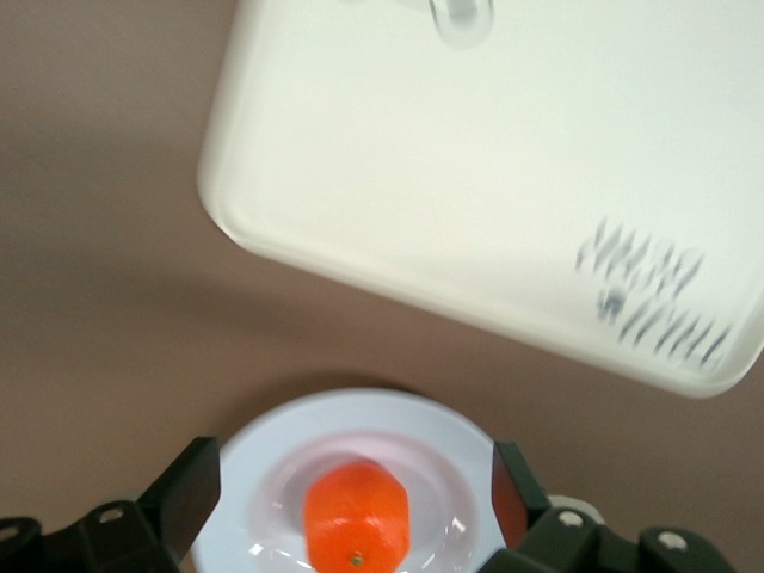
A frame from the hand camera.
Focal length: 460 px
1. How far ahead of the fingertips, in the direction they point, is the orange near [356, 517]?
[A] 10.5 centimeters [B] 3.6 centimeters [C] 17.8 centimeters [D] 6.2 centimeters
[A] 10.5 centimeters
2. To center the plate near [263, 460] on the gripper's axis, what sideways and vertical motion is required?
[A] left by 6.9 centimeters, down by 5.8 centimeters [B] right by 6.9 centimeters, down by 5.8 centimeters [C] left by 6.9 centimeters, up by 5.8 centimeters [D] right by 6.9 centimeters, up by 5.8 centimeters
[A] left by 6.9 centimeters, down by 5.8 centimeters
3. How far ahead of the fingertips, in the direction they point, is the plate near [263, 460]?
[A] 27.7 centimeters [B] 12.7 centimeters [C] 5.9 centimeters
[B] 12.7 centimeters
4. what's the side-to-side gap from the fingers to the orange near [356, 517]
Left by 0.7 centimeters.
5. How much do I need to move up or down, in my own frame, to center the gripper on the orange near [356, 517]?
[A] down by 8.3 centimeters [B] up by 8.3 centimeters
[A] down by 8.3 centimeters
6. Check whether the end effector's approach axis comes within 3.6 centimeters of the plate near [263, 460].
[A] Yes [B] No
[B] No
